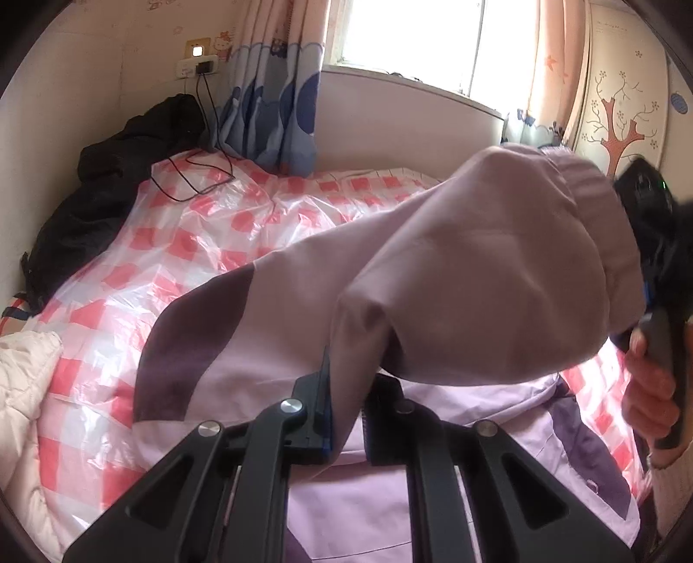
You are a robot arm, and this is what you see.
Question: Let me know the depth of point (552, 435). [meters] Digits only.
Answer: 0.274

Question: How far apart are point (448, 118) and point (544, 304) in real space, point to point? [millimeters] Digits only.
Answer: 1148

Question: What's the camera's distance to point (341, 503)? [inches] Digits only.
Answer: 8.3

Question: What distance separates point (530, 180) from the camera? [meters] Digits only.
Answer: 0.076

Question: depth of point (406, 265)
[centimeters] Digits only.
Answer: 8.8

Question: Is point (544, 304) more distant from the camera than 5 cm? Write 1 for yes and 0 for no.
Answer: 1

